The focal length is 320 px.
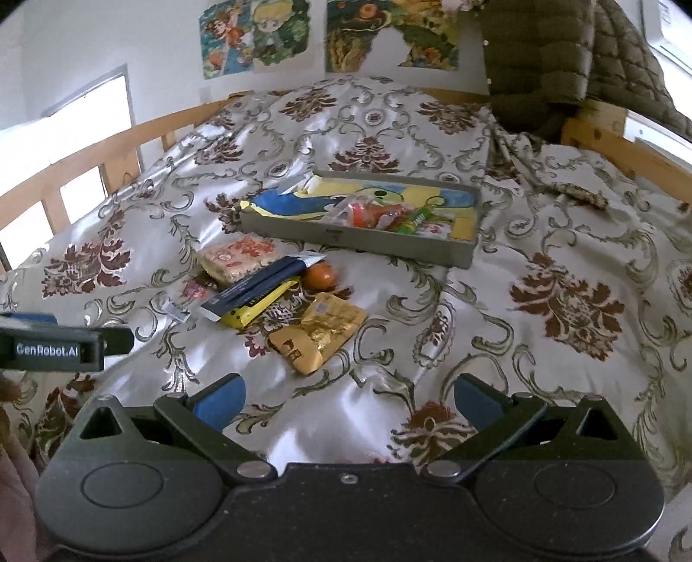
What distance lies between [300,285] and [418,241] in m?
0.155

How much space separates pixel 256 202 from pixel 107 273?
266mm

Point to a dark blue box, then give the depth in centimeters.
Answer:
(260, 288), 34.2 centimeters

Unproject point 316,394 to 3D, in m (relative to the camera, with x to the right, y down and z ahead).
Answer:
(-0.026, 0.076, 0.244)

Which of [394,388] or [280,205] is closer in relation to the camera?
[394,388]

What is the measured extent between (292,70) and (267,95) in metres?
0.179

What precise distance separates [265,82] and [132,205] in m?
1.017

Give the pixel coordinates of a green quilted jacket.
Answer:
(562, 56)

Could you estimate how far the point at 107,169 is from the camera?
0.536 metres

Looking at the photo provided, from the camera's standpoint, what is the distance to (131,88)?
109.0 cm

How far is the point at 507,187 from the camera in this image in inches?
20.66

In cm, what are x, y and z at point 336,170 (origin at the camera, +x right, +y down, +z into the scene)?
(-3.1, -28.7, 69.2)

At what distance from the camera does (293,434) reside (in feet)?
0.673

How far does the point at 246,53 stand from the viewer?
1.017m

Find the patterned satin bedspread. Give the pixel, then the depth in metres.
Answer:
[562, 281], 0.338 metres

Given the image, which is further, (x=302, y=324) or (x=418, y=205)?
(x=418, y=205)

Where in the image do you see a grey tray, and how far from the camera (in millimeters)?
[389, 242], 410 millimeters

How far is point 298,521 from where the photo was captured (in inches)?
1.62

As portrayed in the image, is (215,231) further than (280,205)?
No

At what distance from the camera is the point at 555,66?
52.7 centimetres

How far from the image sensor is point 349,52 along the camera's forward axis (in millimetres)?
1005

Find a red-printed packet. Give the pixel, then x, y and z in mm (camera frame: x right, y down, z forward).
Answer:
[236,257], at (-139, -49, 375)
